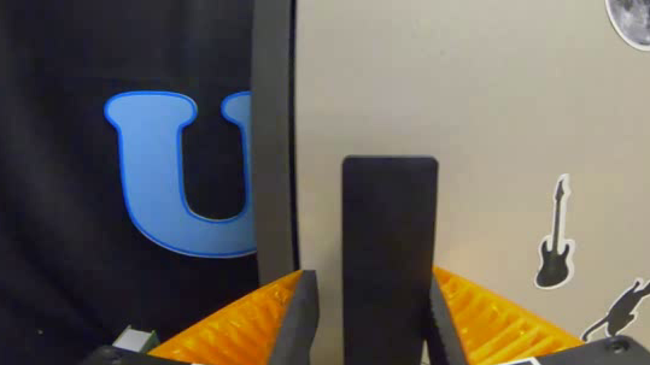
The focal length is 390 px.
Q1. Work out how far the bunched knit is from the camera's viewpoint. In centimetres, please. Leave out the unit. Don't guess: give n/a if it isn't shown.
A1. n/a

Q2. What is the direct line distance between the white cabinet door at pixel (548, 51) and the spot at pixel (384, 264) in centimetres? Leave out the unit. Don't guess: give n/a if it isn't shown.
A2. 11.5

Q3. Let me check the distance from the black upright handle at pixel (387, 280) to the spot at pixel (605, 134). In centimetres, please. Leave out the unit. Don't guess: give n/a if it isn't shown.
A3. 11.5

